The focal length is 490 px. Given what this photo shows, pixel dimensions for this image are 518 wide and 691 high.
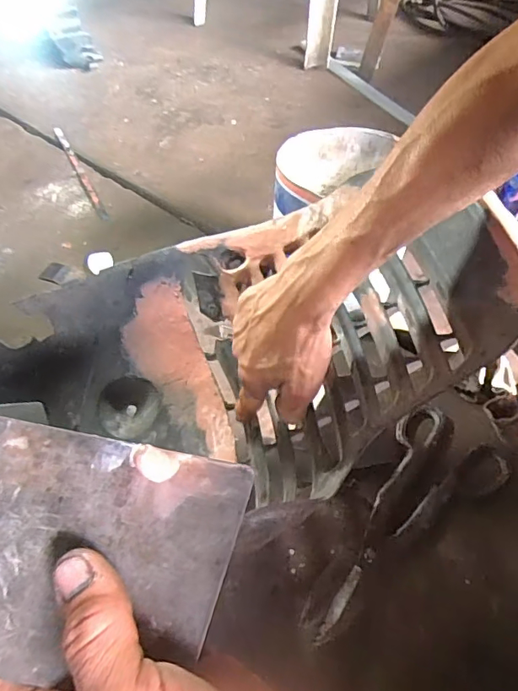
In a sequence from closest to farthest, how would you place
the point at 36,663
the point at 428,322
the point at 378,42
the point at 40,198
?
the point at 36,663 → the point at 428,322 → the point at 40,198 → the point at 378,42

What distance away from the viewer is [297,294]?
337 millimetres

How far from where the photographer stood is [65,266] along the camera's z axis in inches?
27.36

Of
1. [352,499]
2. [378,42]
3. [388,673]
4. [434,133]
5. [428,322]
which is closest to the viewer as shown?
[434,133]

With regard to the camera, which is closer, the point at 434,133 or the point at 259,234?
the point at 434,133

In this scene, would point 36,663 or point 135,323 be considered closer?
point 36,663

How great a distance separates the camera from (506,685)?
422 millimetres

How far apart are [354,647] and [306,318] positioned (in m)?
0.295

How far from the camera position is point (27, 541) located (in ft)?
0.624

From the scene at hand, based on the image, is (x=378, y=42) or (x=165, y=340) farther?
(x=378, y=42)

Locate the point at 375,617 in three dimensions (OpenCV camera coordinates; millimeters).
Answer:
(103, 240, 437)

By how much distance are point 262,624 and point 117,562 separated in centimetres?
31.0

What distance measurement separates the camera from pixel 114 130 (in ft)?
2.991

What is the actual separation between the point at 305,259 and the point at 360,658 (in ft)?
1.112

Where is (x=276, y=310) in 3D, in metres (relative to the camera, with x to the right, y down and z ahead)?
(0.012, -0.025, 0.348)

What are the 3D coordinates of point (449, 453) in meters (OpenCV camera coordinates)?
(0.212, 0.120, 0.550)

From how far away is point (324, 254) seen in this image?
32.6cm

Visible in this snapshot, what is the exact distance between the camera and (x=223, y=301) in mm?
483

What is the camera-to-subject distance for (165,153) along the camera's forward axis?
34.87 inches

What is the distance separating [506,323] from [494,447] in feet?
0.959

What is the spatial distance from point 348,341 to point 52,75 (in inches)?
36.62

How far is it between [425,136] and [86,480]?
0.861 feet

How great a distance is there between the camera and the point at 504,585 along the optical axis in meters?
0.477
